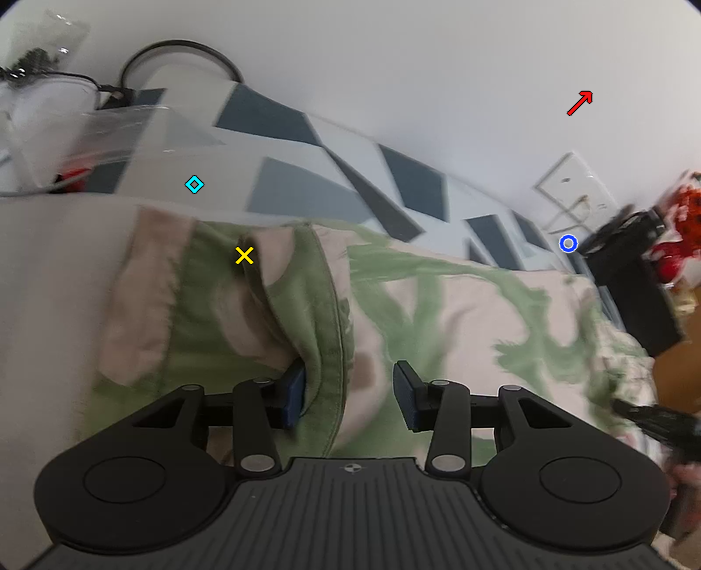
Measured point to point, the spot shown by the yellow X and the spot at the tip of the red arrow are 0.511 metres apart.
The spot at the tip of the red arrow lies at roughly 0.317 metres from the camera.
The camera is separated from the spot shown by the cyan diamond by 0.202 metres.
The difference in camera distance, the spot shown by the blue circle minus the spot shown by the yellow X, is 0.451 metres.
